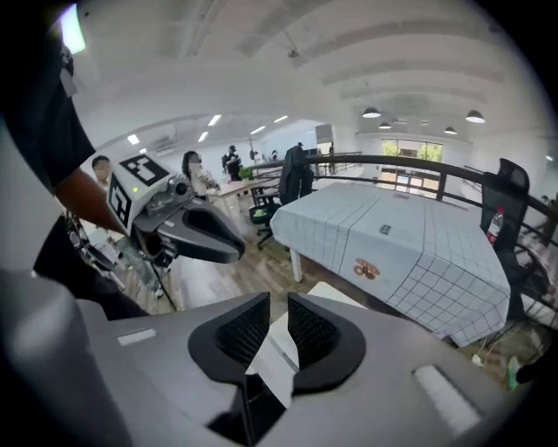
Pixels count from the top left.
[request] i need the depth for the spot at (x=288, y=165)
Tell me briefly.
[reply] Roughly 1.372 meters.
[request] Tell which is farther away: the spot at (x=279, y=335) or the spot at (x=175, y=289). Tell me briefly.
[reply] The spot at (x=175, y=289) is further.
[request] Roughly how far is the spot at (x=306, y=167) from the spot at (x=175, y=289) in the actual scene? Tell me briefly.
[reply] Close to 2.029 meters.
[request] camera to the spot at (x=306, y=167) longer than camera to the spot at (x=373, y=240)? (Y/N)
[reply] Y
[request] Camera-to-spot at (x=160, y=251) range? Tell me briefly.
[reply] The camera is 0.121 meters from the spot at (x=160, y=251).
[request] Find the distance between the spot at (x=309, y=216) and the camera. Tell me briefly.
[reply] About 0.678 meters.
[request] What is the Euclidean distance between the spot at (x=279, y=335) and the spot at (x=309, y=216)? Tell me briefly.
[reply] 0.580 meters or so.
